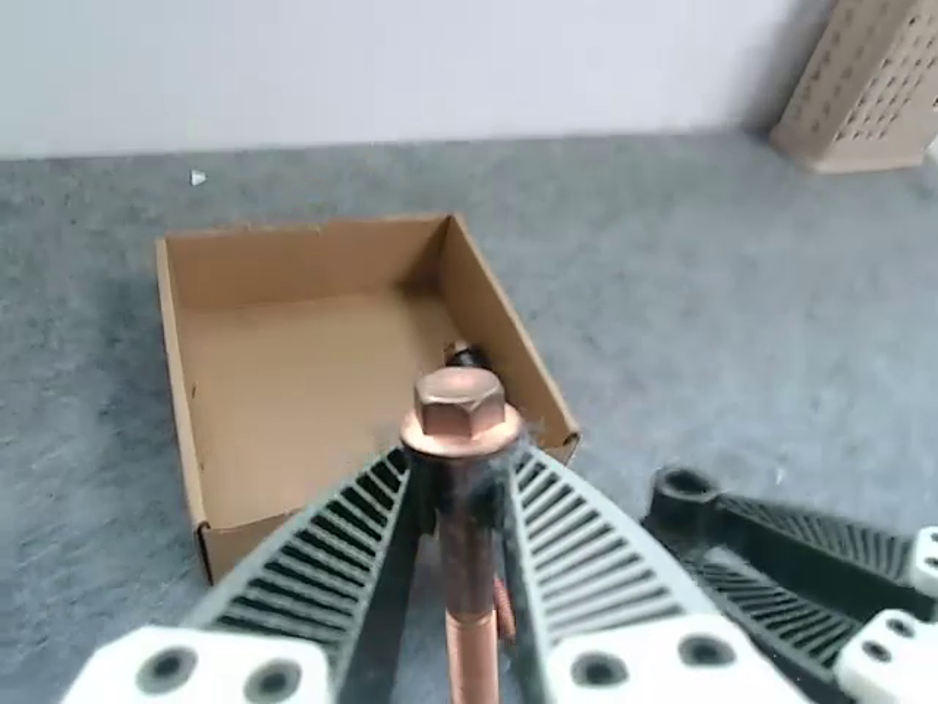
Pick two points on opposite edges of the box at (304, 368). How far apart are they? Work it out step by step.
Physical span: about 15.2 cm
Endpoints: (174, 414), (507, 299)
Apparent span = sqrt((507 - 174)^2 + (414 - 299)^2) = 352 px
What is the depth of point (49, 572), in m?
0.252
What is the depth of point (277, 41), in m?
0.409
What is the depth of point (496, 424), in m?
0.108
